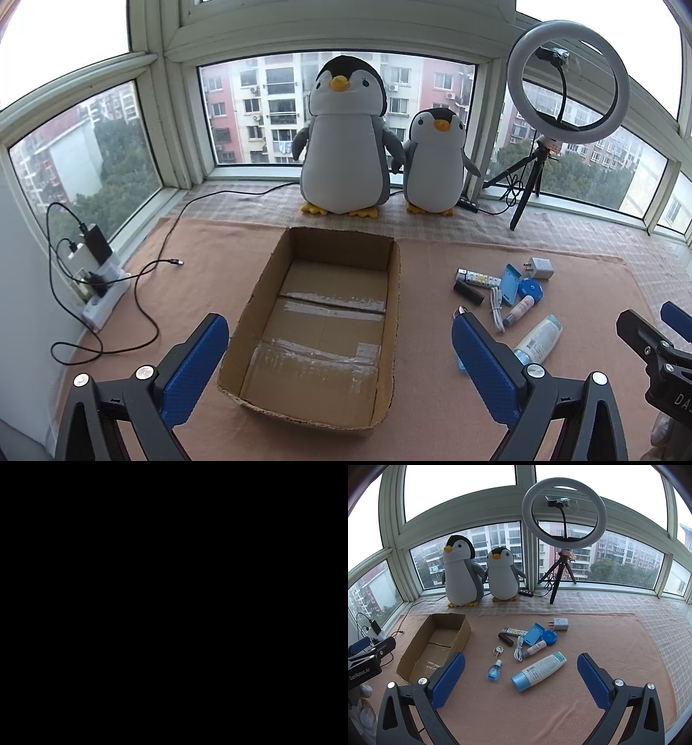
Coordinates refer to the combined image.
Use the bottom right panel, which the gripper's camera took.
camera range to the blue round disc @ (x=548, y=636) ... 37 centimeters
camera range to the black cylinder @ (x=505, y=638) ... 38 centimeters
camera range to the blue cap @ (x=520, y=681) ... 26 centimeters
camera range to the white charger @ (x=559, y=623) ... 40 centimeters
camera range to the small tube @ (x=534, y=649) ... 34 centimeters
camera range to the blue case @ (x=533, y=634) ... 39 centimeters
